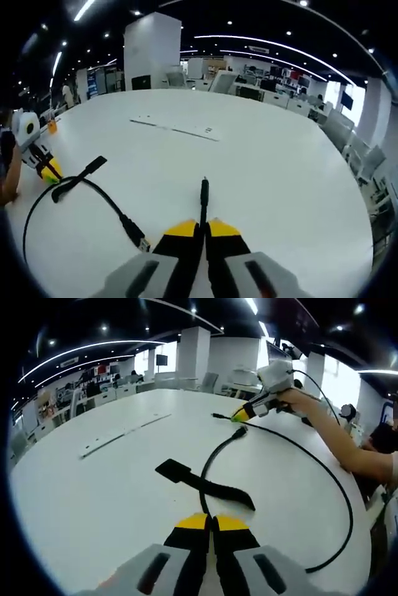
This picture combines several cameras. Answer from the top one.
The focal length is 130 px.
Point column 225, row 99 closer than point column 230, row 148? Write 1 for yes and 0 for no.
0
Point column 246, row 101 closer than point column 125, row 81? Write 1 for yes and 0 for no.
1
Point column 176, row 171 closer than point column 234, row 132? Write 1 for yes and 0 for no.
1
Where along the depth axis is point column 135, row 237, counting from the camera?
9.8 centimeters
